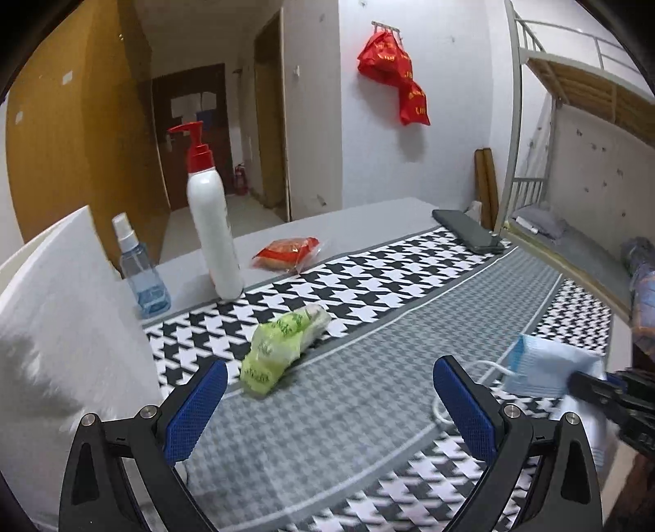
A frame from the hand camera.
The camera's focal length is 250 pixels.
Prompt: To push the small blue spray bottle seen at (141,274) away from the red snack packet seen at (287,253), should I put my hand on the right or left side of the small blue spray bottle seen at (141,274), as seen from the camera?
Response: right

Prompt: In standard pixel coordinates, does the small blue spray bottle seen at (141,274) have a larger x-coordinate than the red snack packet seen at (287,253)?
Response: no

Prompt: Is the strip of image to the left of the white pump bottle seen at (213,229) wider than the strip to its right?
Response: no

